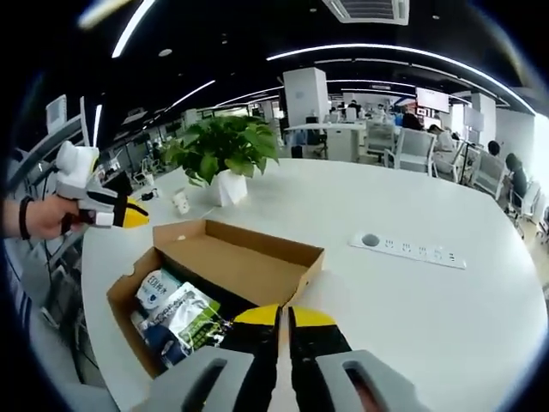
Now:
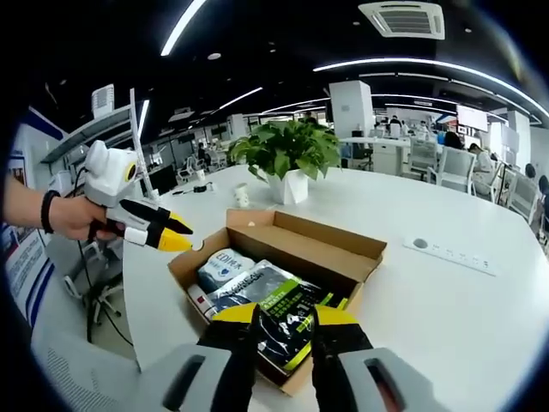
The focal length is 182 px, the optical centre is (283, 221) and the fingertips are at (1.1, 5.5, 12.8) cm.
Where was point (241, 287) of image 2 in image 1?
[165, 315]
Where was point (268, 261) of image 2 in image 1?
[190, 283]
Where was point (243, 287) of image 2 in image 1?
[166, 316]
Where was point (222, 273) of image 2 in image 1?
[151, 299]
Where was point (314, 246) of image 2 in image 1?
[245, 258]
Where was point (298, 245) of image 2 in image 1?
[228, 258]
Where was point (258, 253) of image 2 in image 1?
[185, 273]
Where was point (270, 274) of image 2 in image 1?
[191, 299]
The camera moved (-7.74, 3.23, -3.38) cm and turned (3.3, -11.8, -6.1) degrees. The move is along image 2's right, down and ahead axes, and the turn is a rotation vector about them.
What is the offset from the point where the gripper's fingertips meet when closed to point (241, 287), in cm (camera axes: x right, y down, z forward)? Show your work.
Match in image 1: (165, 315)
Lens distortion: too large to triangulate
Estimated depth: about 24.7 cm
Right of the camera: about -6.2 cm
Down from the camera: about 9.6 cm
From the fingertips = (right, down, depth) - fingertips = (-6.2, 9.6, 24.7) - (1.1, 5.5, 12.8) = (-7.3, 4.1, 11.9) cm
Between the fingers? no
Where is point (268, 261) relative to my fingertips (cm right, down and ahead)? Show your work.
Match in image 1: (190, 283)
Lens distortion: too large to triangulate
Estimated depth: about 29.9 cm
Right of the camera: about -2.7 cm
Down from the camera: about 6.8 cm
From the fingertips = (right, down, depth) - fingertips = (-2.7, 6.8, 29.9) - (1.1, 5.5, 12.8) = (-3.8, 1.3, 17.1) cm
Between the fingers? no
